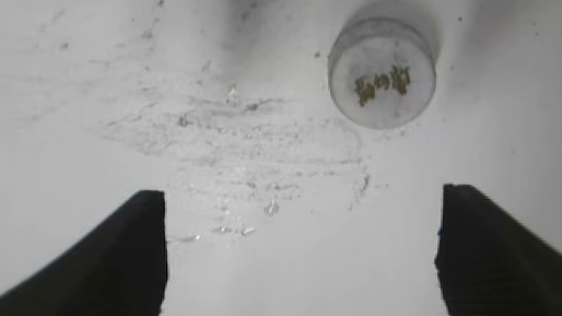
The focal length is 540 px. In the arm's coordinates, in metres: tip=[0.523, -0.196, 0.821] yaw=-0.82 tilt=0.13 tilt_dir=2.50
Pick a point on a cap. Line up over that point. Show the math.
Cap: at (383, 72)
Going straight down, the gripper lands at: (322, 128)
Gap right in the image ≈ 0.018 m
Gap up in the image ≈ 0.023 m
Image right, in the arm's axes = (cos(yaw), sin(yaw)) = (cos(-0.82), sin(-0.82)) = (0.682, -0.731)
Image up, in the arm's axes = (-sin(yaw), cos(yaw)) = (0.731, 0.682)
Move = gap right × image right + gap up × image up = 0.018 × (0.682, -0.731) + 0.023 × (0.731, 0.682) = (0.029, 0.003) m
Target = tip + move = (0.523, -0.196) + (0.029, 0.003) = (0.552, -0.193) m
Distance to move = √(0.029² + 0.003²) = 0.029 m
Lined up before the move (within 0.02 m)? 0.029 ≥ 0.02, so no
